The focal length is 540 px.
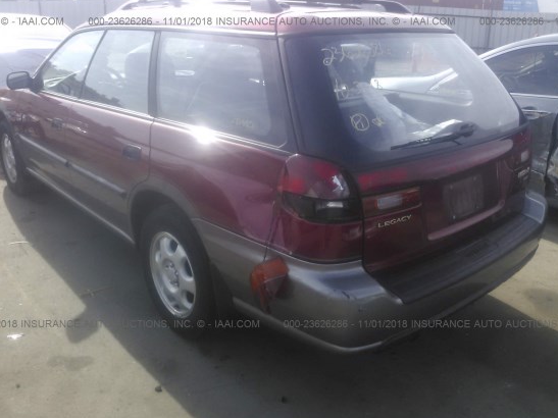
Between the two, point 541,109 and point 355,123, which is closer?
point 355,123

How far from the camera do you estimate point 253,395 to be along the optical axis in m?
2.72

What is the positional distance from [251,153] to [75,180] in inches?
79.7

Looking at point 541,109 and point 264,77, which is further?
point 541,109

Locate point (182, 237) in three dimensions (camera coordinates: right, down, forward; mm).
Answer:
(-502, 145, 2823)

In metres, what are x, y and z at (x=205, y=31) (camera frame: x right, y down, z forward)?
(-0.38, -0.92, 2.79)

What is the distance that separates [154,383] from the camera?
279cm

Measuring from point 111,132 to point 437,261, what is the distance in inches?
80.0

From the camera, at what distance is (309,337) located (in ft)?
7.65

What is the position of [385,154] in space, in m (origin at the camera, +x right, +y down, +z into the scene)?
(0.45, -0.23, 2.30)

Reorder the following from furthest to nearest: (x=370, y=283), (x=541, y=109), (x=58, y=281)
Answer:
(x=541, y=109), (x=58, y=281), (x=370, y=283)

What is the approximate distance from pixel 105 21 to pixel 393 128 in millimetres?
2326

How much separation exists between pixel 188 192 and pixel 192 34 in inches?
34.0

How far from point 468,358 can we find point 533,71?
116 inches

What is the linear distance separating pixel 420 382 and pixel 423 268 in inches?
28.0

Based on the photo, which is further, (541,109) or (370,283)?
(541,109)

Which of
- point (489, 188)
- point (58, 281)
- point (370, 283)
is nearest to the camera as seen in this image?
point (370, 283)

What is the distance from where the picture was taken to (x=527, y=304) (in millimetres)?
3489

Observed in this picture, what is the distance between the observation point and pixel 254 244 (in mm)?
2393

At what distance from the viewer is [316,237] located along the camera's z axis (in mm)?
2204

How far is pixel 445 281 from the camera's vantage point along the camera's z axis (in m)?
2.45

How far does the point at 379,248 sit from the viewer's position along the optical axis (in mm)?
2298

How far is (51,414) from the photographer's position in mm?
2594
